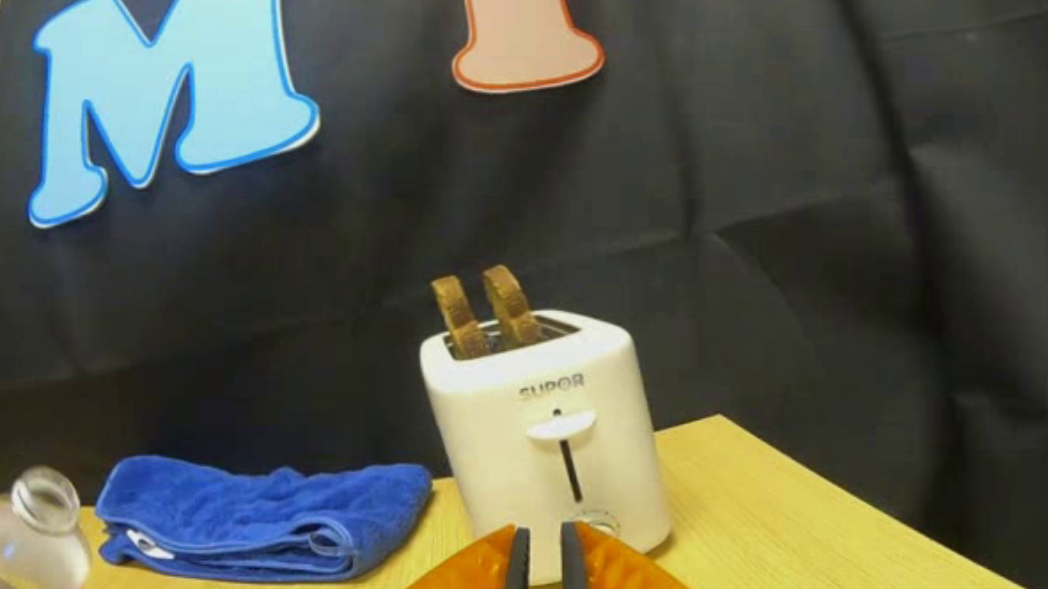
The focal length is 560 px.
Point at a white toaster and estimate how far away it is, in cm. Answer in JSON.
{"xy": [539, 405], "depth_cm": 27.9}
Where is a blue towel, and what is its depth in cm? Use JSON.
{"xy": [208, 524], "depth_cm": 38.0}
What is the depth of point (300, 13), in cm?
46.8
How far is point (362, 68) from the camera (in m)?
0.484
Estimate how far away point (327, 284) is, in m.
0.494
